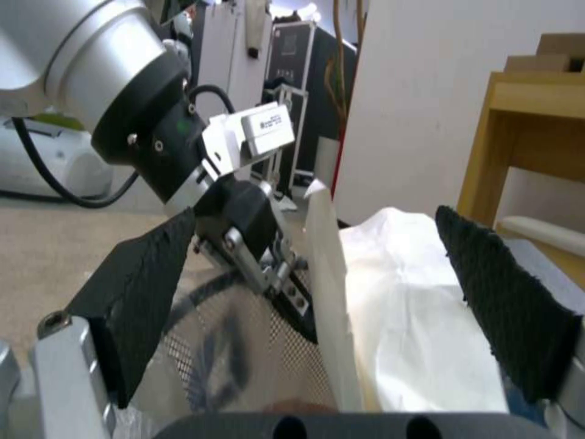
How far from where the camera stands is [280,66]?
337.0cm

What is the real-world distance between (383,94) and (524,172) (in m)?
0.917

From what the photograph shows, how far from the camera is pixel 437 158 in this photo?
1.721 m

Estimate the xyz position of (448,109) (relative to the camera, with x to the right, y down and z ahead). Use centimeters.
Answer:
(88.2, -46.9, 167.6)

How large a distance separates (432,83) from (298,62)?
1.779 metres

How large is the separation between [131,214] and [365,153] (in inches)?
59.30

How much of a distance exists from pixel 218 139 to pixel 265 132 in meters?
0.037

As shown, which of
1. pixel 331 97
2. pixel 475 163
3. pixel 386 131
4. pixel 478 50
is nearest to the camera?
pixel 475 163

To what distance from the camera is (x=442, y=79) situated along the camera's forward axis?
1.705 m

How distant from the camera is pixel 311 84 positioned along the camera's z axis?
318.0 cm

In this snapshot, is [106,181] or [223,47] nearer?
[106,181]

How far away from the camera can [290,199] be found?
2603 millimetres

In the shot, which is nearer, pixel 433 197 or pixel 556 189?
pixel 556 189

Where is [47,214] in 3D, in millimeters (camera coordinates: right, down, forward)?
(-1065, -19, 1290)

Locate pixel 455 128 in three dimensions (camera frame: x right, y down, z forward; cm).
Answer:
(90.5, -38.0, 164.9)

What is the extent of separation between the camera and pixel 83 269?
97.4 centimetres

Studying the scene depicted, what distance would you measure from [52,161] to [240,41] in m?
1.258

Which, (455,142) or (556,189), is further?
(455,142)

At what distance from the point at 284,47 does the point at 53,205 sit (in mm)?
2597

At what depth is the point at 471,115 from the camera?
5.215 ft

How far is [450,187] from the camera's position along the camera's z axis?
1666 millimetres

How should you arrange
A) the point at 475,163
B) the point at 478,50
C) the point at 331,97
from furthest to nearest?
the point at 331,97 → the point at 478,50 → the point at 475,163

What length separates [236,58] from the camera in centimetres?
206.5
